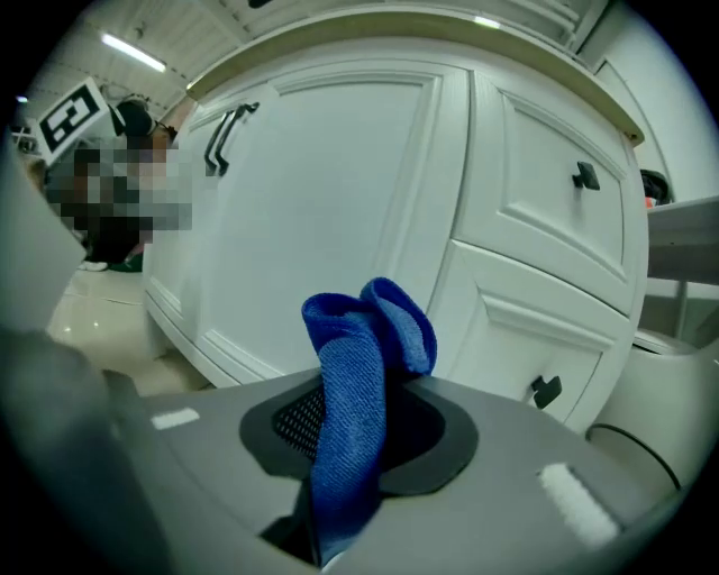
1. Which is the more faraway one, the spot at pixel (446, 301) or the spot at pixel (249, 339)?
spot at pixel (249, 339)
2. Looking at this photo, what's the depth of the spot at pixel (328, 182)? I need it in cm. Digits only.
14.4
3. Looking at this photo, what's the depth of the spot at pixel (480, 264)? I need it in cm. Digits only.
12.0
4. For my depth test, please say which of the spot at pixel (338, 400) and the spot at pixel (322, 179) is the farther object.
spot at pixel (322, 179)
5. Estimate the distance between the camera and the spot at pixel (221, 225). I need it in cm. Digits only.
17.5
6. Measure how far the spot at pixel (328, 182) and the spot at pixel (446, 301) are from each other. I need it in cm. Digits only.
15.0
